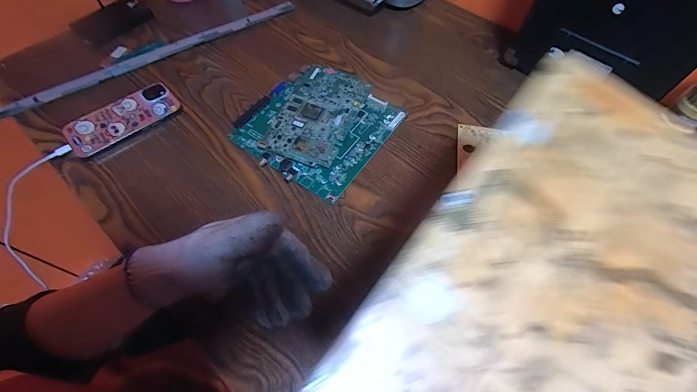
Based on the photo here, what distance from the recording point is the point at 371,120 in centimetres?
47.1

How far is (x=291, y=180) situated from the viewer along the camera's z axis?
425 mm

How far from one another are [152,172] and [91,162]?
0.263 ft

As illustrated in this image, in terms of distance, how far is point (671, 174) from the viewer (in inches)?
9.12

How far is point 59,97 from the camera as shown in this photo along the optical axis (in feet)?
1.691

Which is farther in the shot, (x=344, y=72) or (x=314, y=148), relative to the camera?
(x=344, y=72)

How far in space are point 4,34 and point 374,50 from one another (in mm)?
883

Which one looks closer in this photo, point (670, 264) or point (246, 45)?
point (670, 264)

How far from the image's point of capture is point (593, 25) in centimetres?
42.0

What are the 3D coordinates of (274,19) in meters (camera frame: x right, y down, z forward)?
(-0.133, -0.318, 0.587)

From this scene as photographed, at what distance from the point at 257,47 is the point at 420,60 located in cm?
30.7

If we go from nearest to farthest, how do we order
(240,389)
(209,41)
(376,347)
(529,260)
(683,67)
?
(376,347) → (529,260) → (240,389) → (683,67) → (209,41)

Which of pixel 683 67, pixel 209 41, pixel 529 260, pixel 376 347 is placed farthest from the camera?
pixel 209 41

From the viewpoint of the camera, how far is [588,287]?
0.201 metres

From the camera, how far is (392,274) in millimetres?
194

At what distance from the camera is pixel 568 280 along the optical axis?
0.201m

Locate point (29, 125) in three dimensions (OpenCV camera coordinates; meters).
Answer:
(-0.495, -0.109, 0.506)

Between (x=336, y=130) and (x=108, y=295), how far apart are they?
12.31 inches

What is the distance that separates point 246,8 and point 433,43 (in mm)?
363

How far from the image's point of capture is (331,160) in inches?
16.98

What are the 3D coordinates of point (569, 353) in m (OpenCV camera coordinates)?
(0.128, 0.091, 0.188)

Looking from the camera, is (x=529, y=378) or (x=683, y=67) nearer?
(x=529, y=378)

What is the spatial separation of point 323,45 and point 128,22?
0.376m
